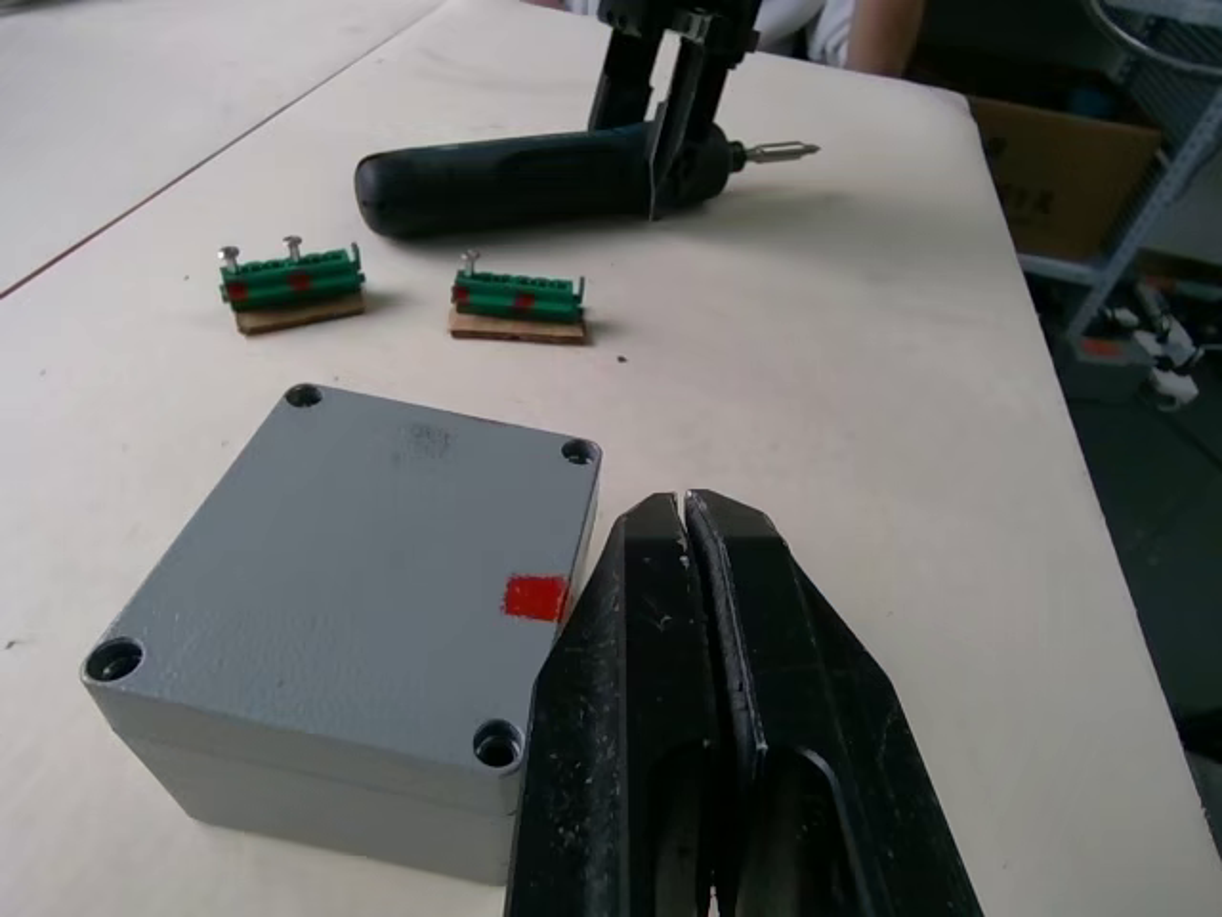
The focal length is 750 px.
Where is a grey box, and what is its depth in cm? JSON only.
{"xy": [319, 667], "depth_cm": 12.0}
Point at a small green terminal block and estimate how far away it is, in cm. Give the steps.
Pixel: (485, 295)
Edge pixels: (454, 279), (583, 309)
Apparent size = √((583 − 454)² + (309 − 279)²) = 132 px
Real size ≈ 4.7 cm
Distance = focal length × real size / apparent size = 750 × 4.7 / 132 = 26.7 cm
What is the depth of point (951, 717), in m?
0.187
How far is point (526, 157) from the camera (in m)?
0.308
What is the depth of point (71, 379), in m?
0.236
